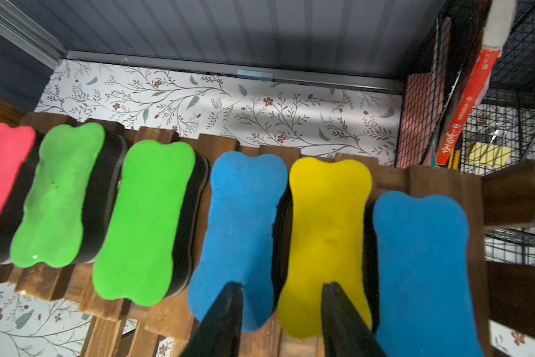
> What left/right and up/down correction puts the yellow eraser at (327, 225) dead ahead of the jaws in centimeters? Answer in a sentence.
Depth aside, aligning with the yellow eraser at (327, 225) needs a move of 1.8 centimetres to the right and 1.6 centimetres up.
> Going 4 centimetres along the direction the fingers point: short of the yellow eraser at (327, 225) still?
no
